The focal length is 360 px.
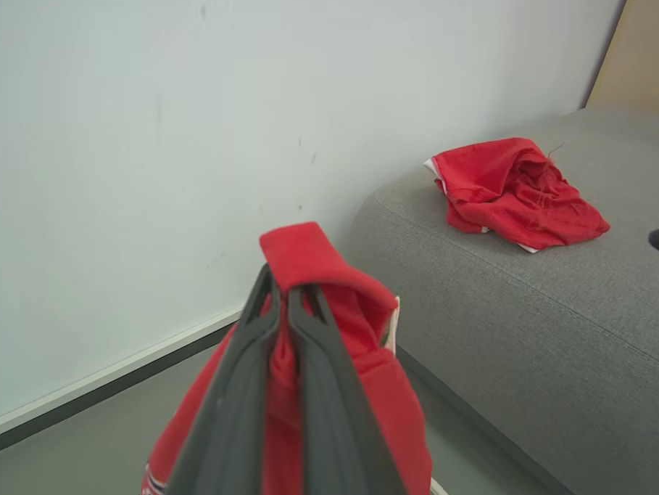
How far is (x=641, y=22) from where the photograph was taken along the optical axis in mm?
1018

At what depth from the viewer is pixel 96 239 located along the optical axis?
0.45m

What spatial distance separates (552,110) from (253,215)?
3.674 feet

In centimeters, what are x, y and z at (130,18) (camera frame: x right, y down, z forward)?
(-22.4, -26.1, 37.2)

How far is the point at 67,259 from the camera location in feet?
1.42

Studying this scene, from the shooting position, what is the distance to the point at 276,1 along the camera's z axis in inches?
18.78

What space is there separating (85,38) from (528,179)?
566 millimetres

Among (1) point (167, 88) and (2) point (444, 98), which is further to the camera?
(2) point (444, 98)

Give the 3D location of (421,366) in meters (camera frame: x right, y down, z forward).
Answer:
(0.152, 0.197, 0.594)

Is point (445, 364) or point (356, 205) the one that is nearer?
point (445, 364)

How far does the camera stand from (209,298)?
0.64 meters

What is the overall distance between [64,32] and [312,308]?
17.29 inches

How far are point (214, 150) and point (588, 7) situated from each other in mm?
1143

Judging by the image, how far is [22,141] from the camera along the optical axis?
13.75 inches

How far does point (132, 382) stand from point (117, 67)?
20.12 inches

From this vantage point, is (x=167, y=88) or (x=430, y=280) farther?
(x=430, y=280)

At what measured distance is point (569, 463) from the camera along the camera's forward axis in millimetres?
444

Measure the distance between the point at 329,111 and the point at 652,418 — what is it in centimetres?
58.6

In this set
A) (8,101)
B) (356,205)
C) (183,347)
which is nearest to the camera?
(8,101)

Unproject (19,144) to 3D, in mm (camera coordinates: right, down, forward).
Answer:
(-346, -118, 349)

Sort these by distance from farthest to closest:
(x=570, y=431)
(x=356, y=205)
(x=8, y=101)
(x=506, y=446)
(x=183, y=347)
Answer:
(x=356, y=205)
(x=183, y=347)
(x=506, y=446)
(x=570, y=431)
(x=8, y=101)

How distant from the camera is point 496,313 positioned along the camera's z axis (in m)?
0.47

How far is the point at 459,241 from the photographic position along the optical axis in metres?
0.51
